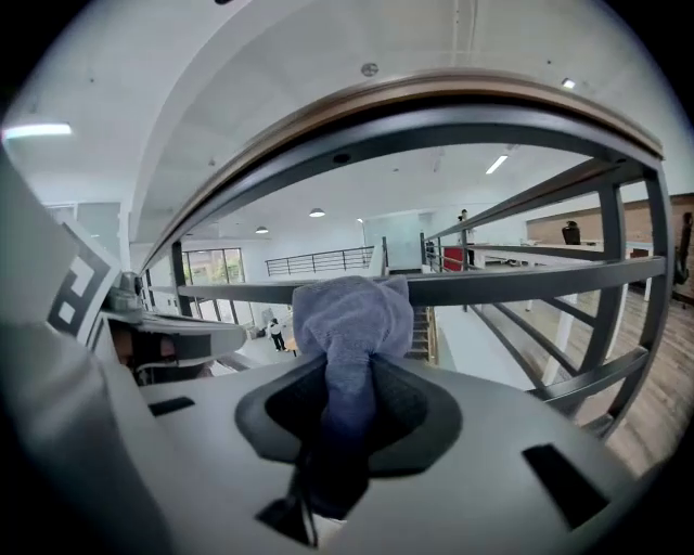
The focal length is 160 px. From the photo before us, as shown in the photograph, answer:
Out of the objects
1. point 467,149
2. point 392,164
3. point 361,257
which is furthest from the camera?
point 361,257

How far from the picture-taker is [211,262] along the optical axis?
6234 mm

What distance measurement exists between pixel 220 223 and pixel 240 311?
444.6 centimetres

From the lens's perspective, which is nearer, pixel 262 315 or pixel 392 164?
pixel 392 164

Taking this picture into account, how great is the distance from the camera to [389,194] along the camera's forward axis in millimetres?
5837

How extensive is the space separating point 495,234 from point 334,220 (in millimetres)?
6365

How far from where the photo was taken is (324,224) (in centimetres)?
733.7

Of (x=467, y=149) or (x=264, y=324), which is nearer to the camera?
(x=467, y=149)

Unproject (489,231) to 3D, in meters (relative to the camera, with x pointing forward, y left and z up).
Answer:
(4.636, -4.975, 1.536)

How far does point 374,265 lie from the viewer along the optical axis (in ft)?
15.312

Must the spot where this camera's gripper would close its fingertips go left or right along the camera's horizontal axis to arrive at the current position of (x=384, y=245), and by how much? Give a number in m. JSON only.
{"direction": "right", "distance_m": 1.426}

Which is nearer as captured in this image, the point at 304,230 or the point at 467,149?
the point at 467,149

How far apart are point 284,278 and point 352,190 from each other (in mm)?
5463

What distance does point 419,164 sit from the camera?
4.774 metres

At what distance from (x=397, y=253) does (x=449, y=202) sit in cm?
326.2

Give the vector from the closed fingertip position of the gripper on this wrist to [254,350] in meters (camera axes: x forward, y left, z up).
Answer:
(6.171, 4.089, -3.262)

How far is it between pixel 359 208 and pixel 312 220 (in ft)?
7.658

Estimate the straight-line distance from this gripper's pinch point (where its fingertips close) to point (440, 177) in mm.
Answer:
6988

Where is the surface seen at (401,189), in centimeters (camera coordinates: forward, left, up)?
(563.5, -202.9, 324.4)

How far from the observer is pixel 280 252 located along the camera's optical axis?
837.3 centimetres

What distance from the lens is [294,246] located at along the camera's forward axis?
803.4 cm

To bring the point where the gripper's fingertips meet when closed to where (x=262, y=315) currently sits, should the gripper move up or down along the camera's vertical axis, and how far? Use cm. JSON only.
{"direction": "down", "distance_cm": 217.4}

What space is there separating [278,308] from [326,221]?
19.079 feet

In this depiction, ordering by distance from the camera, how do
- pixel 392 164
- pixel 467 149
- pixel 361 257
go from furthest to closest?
pixel 361 257
pixel 392 164
pixel 467 149

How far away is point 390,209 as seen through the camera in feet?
19.704

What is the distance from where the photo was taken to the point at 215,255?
20.931ft

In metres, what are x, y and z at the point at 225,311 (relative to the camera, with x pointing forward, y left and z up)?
(6.576, 5.749, -1.714)
